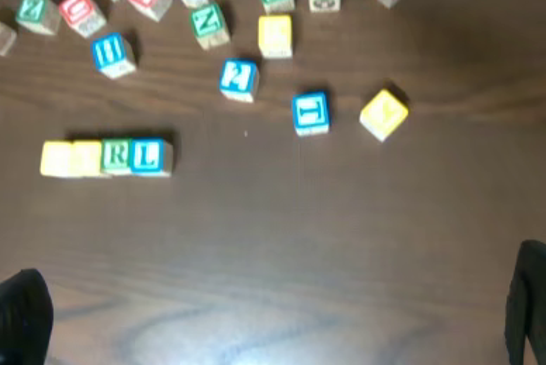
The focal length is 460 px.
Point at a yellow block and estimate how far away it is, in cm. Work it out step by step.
Location: (55, 148)
Endpoints: (56, 141), (56, 176)
Size in the image = 176 - 141 = 35 px
Actual size ≈ 3.3 cm
Distance from the camera = focal length × actual size / size in the image = 460 × 3.3 / 35 = 43.4 cm
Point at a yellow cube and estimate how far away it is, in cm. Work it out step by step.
Location: (384, 113)
Endpoints: (369, 130), (396, 99)
Size in the image = √((396 - 369)² + (130 - 99)²) = 41 px
Actual size ≈ 3.6 cm
Distance from the camera = focal length × actual size / size in the image = 460 × 3.6 / 41 = 40.4 cm
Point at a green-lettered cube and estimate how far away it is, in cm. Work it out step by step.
Location: (208, 23)
Endpoints: (203, 8), (215, 45)
Size in the image = √((215 - 203)² + (45 - 8)²) = 39 px
Actual size ≈ 3.8 cm
Distance from the camera = focal length × actual size / size in the image = 460 × 3.8 / 39 = 44.8 cm
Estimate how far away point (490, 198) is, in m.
0.400
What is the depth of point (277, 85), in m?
0.448
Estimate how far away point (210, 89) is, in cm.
45.7
